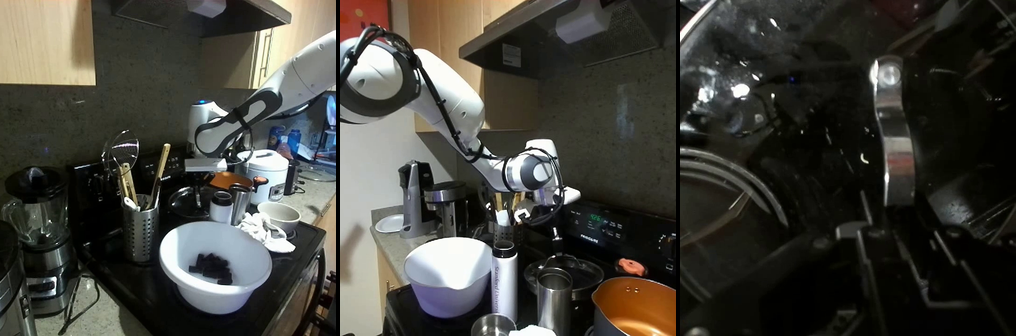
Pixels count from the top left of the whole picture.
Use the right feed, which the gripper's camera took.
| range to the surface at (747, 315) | 8.8cm. |
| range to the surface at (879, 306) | 8.7cm. |
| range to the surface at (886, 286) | 9.4cm. |
